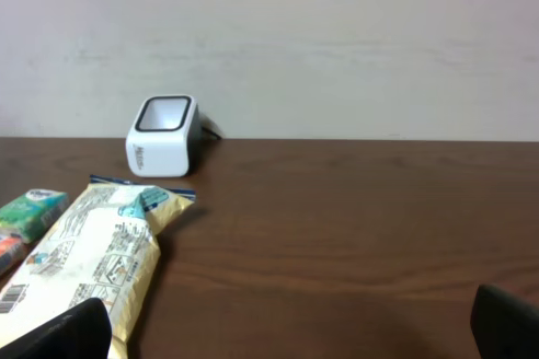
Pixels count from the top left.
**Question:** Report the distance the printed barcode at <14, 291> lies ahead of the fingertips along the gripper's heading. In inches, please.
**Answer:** 6.0 inches.

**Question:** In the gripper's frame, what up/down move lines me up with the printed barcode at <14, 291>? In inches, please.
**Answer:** 4.6 inches down.

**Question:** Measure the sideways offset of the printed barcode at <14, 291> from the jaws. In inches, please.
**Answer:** 8.5 inches left.

